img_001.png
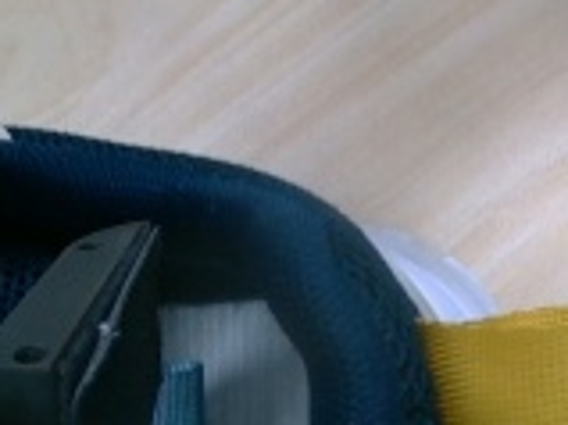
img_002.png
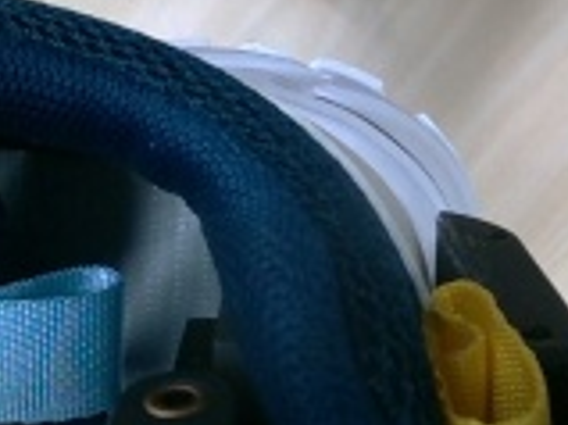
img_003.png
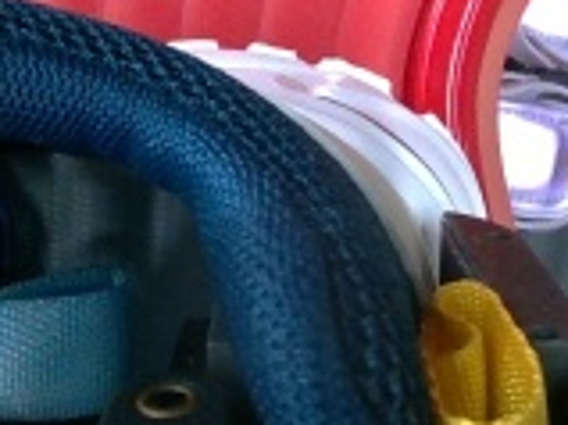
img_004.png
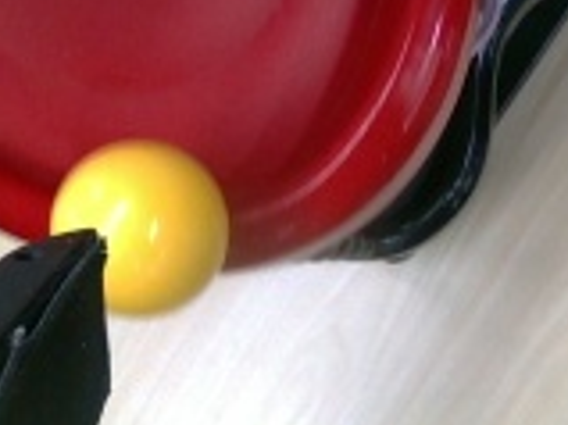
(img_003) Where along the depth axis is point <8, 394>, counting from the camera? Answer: Approximately 3.8in.
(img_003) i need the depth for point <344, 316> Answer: The depth is 2.9in.
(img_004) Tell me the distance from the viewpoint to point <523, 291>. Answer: 17.6in from the camera.
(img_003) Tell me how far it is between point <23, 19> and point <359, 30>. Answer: Roughly 4.3in.
